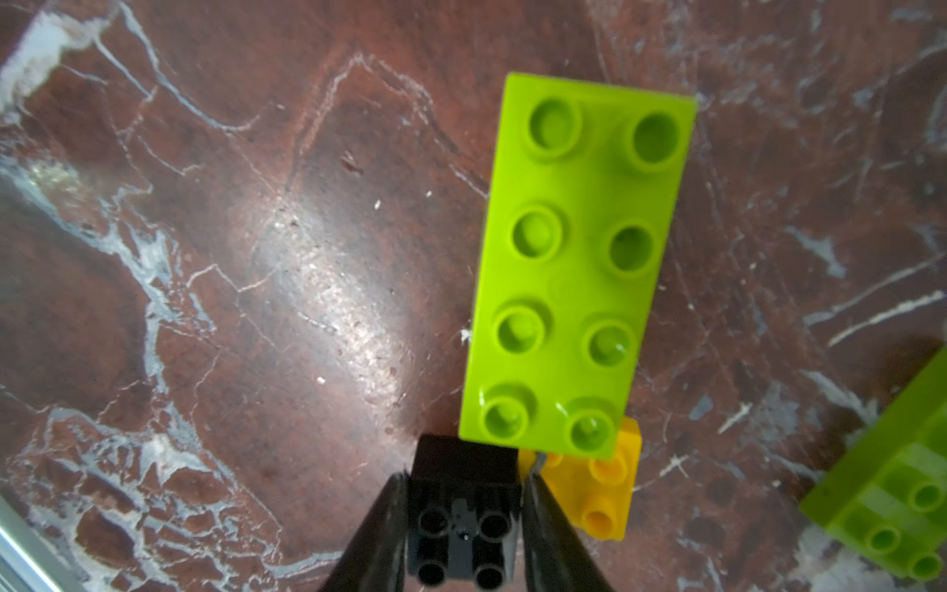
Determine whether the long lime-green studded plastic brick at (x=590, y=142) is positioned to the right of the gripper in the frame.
yes

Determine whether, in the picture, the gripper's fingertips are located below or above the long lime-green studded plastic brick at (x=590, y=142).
below

